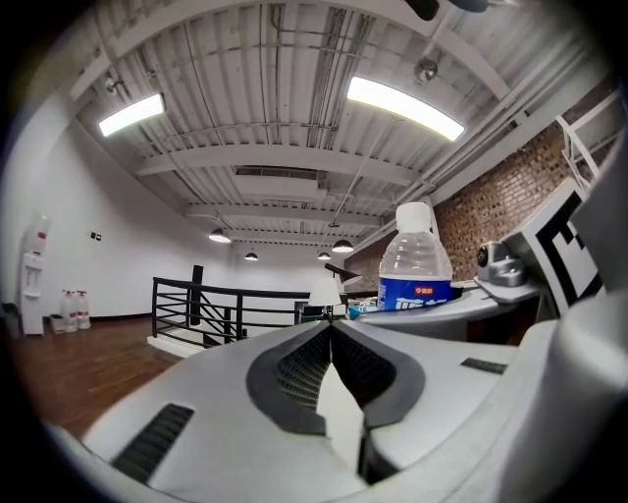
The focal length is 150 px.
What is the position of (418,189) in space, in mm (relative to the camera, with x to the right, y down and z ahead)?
(1583, -988, 2089)

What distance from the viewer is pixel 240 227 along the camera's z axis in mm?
4363

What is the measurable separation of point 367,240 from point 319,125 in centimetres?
338.4

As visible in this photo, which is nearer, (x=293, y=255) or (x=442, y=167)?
(x=442, y=167)

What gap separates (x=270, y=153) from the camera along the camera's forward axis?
5.677 ft

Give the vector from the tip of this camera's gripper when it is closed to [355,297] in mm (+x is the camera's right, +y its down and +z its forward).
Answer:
(397, 523, 1601)

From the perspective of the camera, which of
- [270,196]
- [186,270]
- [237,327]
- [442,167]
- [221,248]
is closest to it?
[237,327]

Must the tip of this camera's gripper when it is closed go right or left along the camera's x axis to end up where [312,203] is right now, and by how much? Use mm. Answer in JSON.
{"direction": "left", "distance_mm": 221}

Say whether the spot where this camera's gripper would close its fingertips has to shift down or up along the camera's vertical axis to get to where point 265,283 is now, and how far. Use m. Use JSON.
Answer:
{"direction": "down", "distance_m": 1.071}

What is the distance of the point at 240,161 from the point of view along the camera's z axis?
66.29 inches

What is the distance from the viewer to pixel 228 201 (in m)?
3.086

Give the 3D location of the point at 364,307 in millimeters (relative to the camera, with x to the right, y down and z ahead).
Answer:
(302, 411, 994)

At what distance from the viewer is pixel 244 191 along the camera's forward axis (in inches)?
90.00

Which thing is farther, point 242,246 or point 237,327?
point 242,246

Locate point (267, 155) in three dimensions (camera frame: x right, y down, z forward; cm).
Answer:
(-73.1, -125.5, 172.9)

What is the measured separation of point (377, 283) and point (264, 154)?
3.808 m

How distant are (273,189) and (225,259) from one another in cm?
381.0

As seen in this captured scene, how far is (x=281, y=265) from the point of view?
4.843 meters

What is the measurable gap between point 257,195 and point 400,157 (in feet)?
8.375

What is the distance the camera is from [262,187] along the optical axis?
2221 millimetres

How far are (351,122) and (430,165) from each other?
145.9cm

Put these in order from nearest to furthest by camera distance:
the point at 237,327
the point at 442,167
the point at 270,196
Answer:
the point at 237,327, the point at 442,167, the point at 270,196

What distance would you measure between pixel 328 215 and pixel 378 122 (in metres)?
2.340

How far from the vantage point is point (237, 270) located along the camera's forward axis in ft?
14.840

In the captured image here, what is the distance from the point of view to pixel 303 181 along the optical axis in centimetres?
214.2

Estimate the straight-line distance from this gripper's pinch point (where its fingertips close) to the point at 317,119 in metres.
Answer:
2.073

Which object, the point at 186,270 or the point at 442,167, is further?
the point at 186,270
